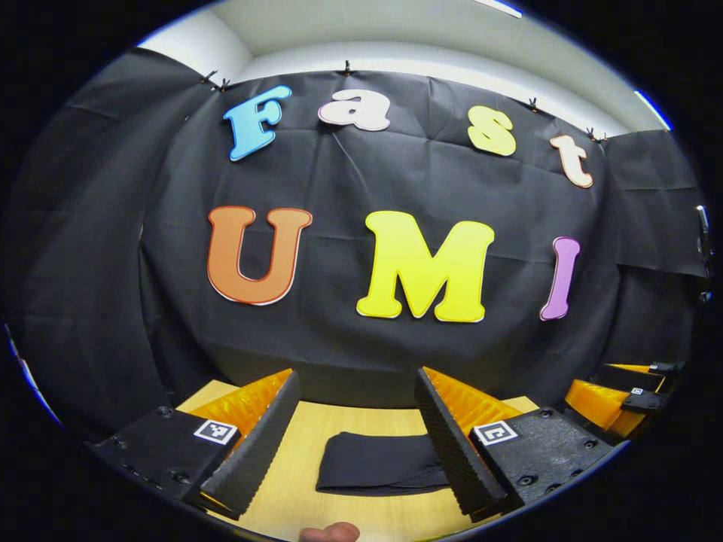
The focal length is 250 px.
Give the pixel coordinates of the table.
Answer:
[306,512]

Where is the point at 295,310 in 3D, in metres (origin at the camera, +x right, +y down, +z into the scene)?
(-0.168, 0.114, 0.589)

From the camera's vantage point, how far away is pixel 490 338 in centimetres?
56.1

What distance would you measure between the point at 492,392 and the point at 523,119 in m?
1.12

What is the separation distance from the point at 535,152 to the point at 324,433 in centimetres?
118.2

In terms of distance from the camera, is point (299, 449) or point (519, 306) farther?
point (519, 306)

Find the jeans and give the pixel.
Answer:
(381, 463)

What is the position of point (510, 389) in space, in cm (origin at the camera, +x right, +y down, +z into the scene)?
(48.8, 43.9, 58.7)

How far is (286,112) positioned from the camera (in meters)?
0.58

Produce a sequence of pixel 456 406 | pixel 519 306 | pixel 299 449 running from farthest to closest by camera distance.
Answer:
pixel 519 306
pixel 299 449
pixel 456 406

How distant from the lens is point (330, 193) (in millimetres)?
597

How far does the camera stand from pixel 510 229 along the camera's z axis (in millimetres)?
579

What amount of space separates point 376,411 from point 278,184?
0.79 meters

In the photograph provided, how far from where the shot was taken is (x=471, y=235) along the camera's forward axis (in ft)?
1.89

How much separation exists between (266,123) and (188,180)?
1.057ft

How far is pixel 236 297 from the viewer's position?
0.59m

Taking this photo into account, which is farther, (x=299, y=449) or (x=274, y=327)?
(x=274, y=327)

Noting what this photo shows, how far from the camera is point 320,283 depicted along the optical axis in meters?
0.59

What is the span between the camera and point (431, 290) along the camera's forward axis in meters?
0.57
